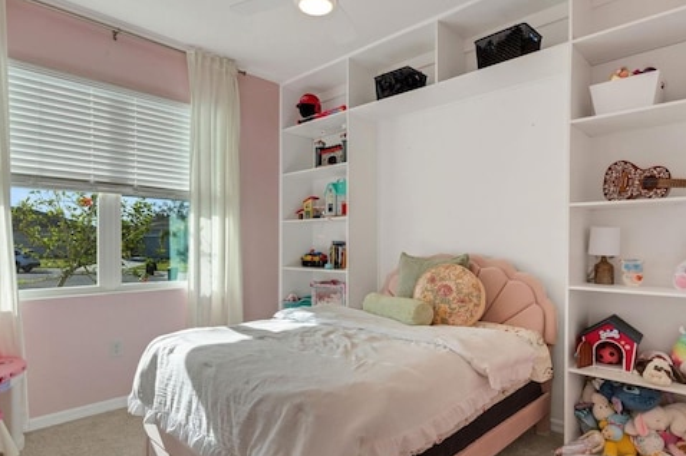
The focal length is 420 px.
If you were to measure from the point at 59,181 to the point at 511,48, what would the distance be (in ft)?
10.0

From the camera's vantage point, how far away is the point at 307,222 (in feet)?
13.8

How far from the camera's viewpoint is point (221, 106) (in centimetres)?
364

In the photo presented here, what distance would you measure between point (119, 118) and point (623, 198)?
3.37m

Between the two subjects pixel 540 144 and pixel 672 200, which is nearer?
pixel 672 200

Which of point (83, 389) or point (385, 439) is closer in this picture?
point (385, 439)

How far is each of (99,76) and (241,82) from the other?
1.18m

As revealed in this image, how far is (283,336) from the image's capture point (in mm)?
2204

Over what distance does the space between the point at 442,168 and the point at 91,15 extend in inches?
107

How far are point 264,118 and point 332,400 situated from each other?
324 cm

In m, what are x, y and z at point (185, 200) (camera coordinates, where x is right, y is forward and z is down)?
(-1.31, 3.56, -0.23)

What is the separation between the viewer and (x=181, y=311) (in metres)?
3.48

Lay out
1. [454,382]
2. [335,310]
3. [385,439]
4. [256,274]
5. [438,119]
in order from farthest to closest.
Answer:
[256,274] → [438,119] → [335,310] → [454,382] → [385,439]

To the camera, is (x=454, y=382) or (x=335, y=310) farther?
(x=335, y=310)

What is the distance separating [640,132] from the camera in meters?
2.42

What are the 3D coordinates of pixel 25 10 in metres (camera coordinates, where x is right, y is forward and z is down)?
(-2.03, 2.78, -1.38)

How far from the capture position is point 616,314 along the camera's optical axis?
96.8 inches

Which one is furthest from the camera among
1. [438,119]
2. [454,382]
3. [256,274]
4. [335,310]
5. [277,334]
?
[256,274]

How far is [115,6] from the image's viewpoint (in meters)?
2.89

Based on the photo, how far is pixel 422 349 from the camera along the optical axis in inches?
76.3

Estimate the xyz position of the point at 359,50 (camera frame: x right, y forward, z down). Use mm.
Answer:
(132, 3440, -1403)

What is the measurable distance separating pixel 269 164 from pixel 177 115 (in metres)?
0.92

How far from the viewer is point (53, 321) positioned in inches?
112
